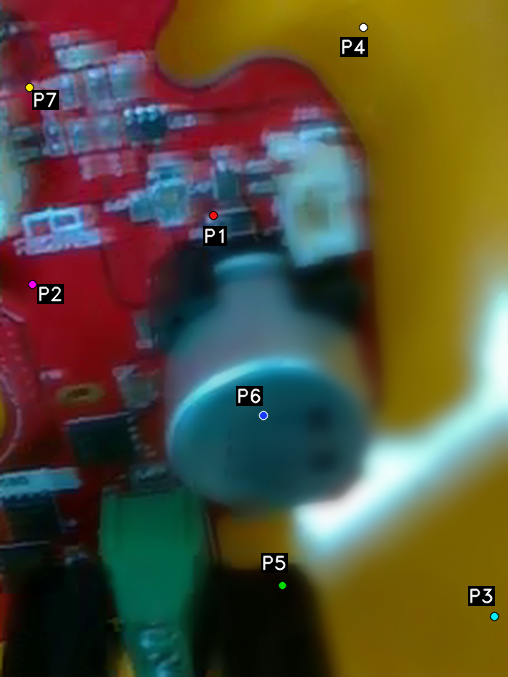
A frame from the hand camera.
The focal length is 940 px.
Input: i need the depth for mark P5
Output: 100 mm from the camera.
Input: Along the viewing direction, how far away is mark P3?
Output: 122 mm from the camera.
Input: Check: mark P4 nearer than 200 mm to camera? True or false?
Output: true
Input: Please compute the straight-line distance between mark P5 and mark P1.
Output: 39 mm
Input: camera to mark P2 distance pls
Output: 87 mm, roughly.
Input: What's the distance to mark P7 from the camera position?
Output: 73 mm or so.
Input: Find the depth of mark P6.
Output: Mark P6 sits about 80 mm away.
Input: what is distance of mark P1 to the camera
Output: About 83 mm from the camera.
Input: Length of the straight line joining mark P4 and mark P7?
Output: My estimate is 31 mm.
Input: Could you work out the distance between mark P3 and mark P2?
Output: About 71 mm, straight-line.
